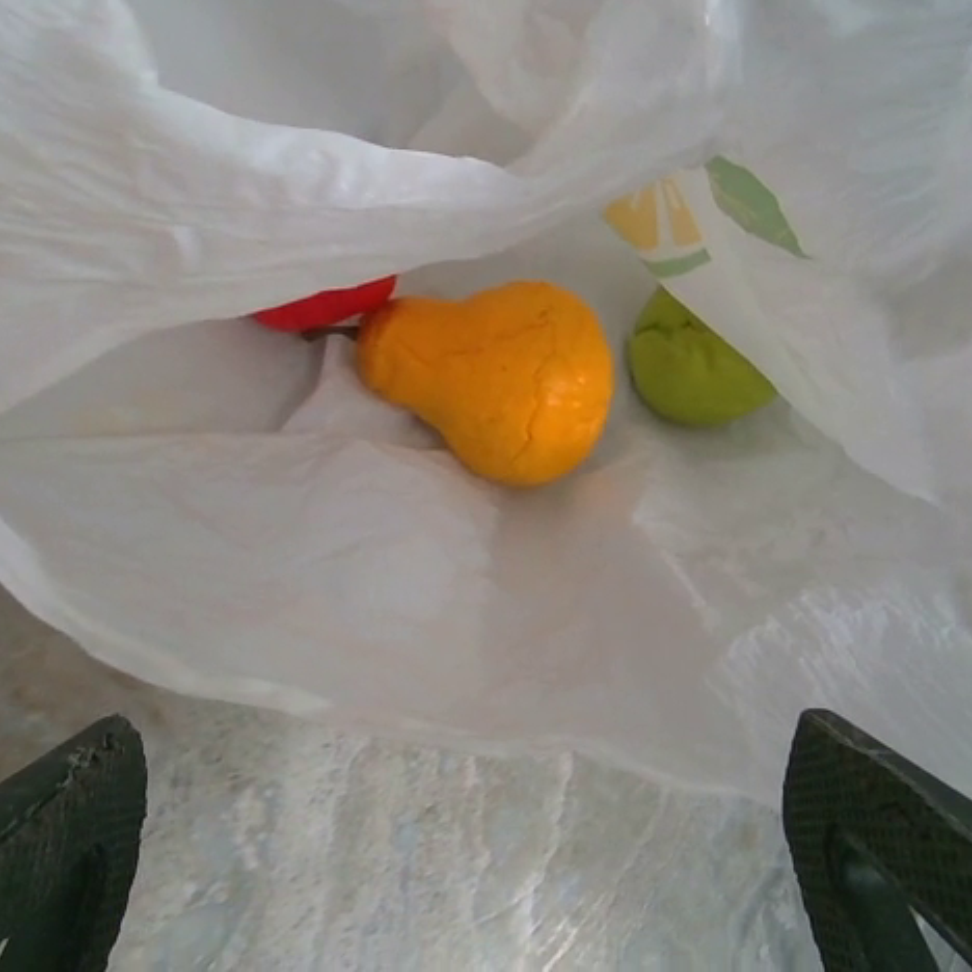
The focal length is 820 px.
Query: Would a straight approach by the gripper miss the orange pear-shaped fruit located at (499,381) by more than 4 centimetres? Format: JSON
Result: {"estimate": false}
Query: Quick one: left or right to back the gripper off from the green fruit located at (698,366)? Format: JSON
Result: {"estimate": "left"}
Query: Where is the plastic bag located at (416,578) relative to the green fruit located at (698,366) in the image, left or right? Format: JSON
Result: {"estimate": "left"}
